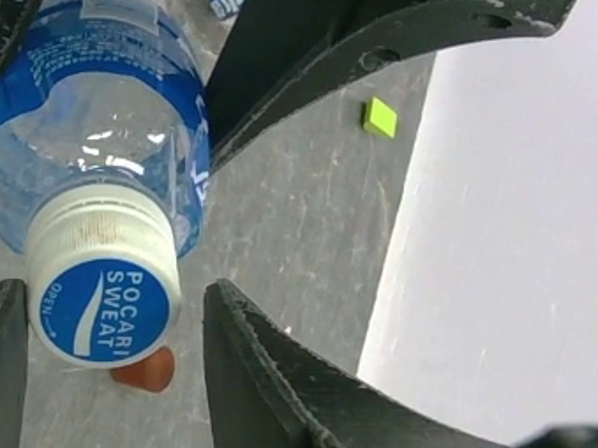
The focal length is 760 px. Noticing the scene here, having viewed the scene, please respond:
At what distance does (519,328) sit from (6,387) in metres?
0.703

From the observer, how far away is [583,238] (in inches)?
30.60

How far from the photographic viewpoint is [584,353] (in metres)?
0.735

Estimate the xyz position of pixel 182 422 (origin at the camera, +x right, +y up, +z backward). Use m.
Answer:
(-0.082, -0.138, -0.529)

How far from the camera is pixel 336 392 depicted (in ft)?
0.305

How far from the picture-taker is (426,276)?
823 mm

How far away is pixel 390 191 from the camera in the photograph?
81.3 cm

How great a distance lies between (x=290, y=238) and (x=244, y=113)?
17.34 inches

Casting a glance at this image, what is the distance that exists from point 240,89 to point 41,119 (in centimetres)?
6.2

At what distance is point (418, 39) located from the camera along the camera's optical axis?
0.172 meters

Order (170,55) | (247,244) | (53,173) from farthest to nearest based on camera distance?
(247,244)
(170,55)
(53,173)

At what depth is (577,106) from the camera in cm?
83.5

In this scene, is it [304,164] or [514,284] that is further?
[514,284]

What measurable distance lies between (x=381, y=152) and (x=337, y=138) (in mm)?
94

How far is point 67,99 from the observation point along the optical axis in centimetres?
16.4

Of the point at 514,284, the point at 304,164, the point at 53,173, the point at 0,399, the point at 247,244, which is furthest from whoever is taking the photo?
the point at 514,284

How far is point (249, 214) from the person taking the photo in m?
0.585

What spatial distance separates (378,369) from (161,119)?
2.154 ft

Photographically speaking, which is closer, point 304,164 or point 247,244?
point 247,244

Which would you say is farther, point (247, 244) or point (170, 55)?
point (247, 244)

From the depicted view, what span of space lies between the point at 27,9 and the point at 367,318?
65.0 centimetres

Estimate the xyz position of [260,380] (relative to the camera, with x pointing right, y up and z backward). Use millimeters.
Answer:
(-5, -19, -95)

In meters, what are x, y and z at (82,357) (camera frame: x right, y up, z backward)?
(-0.042, -0.026, -0.143)
